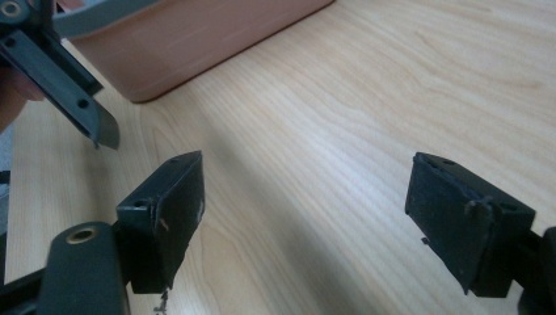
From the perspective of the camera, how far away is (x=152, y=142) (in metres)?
0.229

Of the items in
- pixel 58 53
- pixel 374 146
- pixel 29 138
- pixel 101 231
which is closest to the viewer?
pixel 101 231

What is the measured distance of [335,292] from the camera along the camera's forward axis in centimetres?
13.7

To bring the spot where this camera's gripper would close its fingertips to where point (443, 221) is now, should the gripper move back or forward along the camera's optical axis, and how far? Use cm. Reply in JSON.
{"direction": "back", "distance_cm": 3.6}

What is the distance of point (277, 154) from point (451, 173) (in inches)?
5.02

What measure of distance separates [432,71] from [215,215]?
0.185 m

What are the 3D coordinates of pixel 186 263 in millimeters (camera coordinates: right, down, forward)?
(-52, 60, 162)

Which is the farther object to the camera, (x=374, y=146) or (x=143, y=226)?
(x=374, y=146)

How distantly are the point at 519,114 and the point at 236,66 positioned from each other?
21.6cm

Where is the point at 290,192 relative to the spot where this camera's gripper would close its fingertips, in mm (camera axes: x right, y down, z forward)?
(-1, 15, 62)

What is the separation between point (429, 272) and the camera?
0.133m

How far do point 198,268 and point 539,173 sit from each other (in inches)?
7.48

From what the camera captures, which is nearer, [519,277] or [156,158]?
[519,277]

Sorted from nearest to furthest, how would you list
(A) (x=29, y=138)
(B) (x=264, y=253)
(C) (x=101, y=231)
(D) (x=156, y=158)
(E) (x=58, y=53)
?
(C) (x=101, y=231), (E) (x=58, y=53), (B) (x=264, y=253), (D) (x=156, y=158), (A) (x=29, y=138)

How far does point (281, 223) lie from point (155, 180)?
0.102 metres

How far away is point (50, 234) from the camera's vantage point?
0.641ft

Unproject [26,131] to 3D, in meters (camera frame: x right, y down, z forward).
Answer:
(-0.244, -0.025, 0.275)

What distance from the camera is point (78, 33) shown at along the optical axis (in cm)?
19.7

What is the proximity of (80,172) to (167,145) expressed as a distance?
0.074 metres

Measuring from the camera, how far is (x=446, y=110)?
0.185 meters

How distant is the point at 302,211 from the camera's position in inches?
6.52

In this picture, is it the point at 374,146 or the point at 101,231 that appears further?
the point at 374,146

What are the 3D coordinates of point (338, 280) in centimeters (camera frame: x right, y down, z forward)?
(3.0, 6.1, 14.0)

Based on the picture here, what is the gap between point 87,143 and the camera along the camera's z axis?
245 millimetres

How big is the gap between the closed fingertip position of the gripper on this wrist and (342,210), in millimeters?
61

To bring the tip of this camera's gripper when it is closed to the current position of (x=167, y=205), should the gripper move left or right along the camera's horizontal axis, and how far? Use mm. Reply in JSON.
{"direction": "left", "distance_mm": 35}

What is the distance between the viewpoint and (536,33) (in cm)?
20.9
